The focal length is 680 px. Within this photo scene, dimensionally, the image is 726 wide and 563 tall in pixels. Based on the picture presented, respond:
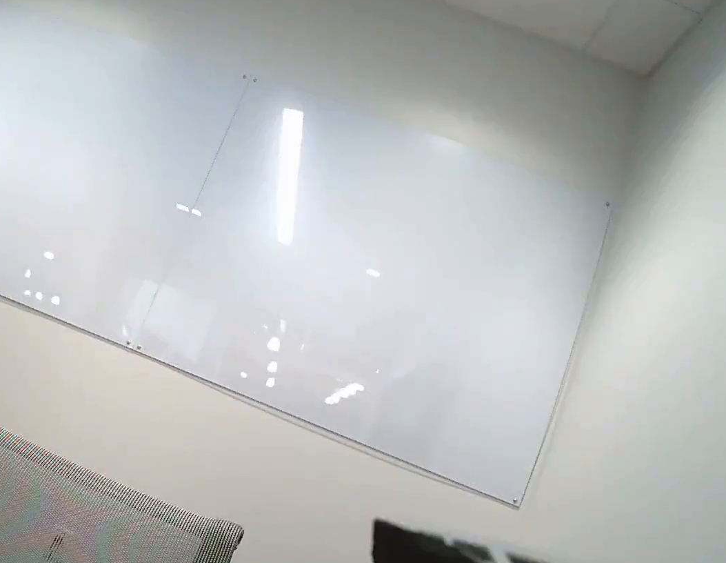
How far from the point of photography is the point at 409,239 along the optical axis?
2.603m

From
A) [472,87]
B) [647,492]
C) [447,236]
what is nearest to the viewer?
[647,492]

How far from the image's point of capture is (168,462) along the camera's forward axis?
2244 mm

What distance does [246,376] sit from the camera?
2372mm

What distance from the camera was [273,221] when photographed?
8.373ft

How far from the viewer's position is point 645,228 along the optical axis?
239.0 cm

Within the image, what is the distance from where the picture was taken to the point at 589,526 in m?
1.883

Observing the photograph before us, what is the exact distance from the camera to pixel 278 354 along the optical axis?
2411mm

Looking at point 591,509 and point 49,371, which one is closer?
point 591,509

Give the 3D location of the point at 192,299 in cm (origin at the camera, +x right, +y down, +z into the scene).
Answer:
(-59.6, 5.4, 242.3)

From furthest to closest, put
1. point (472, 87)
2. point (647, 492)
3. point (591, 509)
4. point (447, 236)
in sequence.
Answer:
point (472, 87) → point (447, 236) → point (591, 509) → point (647, 492)

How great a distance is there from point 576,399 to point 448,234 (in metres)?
0.727

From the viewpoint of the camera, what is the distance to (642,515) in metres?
1.662

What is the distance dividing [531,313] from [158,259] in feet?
4.468

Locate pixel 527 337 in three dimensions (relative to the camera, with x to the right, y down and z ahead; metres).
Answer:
(0.585, 0.194, 2.560)

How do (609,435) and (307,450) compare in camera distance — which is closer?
(609,435)

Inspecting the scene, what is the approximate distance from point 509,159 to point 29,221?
185.5 centimetres

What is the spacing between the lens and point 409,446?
238.6 cm

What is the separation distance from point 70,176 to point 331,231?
3.420ft

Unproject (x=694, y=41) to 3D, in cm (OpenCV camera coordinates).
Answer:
(117.8, -83.8, 253.7)

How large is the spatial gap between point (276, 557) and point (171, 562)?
1569mm

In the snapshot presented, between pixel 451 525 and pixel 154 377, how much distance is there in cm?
114.8

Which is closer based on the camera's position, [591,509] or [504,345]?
[591,509]
